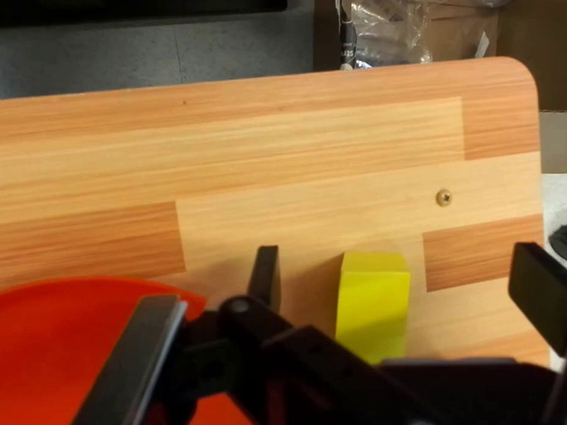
<question>Compute the depth of point [425, 412] in camera coordinates.
[1] 0.07 m
[2] 0.14 m</question>
<answer>1</answer>
<question>Point [175, 60] — depth?
[1] 3.19 m
[2] 0.37 m
[3] 1.56 m
[4] 0.76 m</question>
<answer>4</answer>
<question>Who's farther from the camera here, point [336, 386] or point [233, 136]?
[1] point [233, 136]
[2] point [336, 386]</question>
<answer>1</answer>
<question>Depth reading at point [113, 177]?
[1] 0.12 m
[2] 0.28 m
[3] 0.18 m</question>
<answer>3</answer>
<question>Of the two, point [322, 38] and point [355, 274], which one is farther back?
[1] point [322, 38]
[2] point [355, 274]</question>
<answer>1</answer>
<question>Distance between point [322, 38] and point [175, 60] please
[1] 0.78 m
[2] 0.14 m
[3] 0.25 m
[4] 0.44 m</question>
<answer>3</answer>
